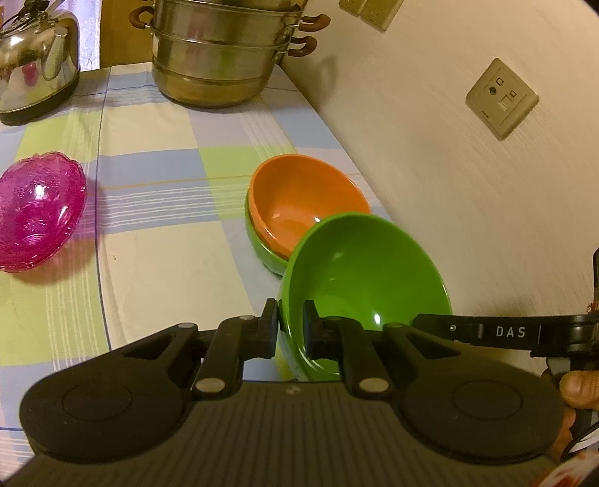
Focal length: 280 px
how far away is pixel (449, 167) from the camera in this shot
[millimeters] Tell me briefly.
The distance between the lens and pixel (449, 167) is 377 millimeters.
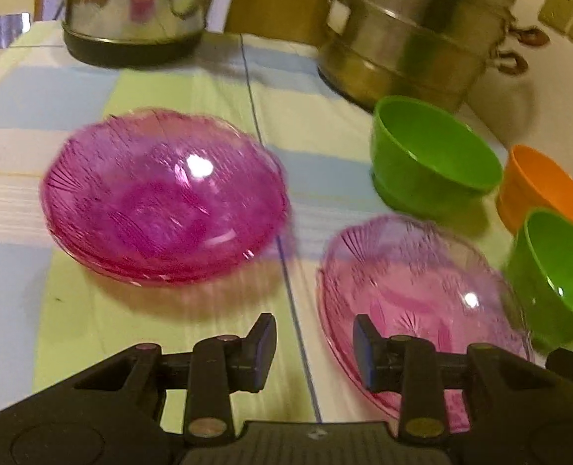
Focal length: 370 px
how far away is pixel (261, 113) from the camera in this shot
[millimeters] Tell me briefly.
The distance between the lens and pixel (261, 113) is 434 millimeters.
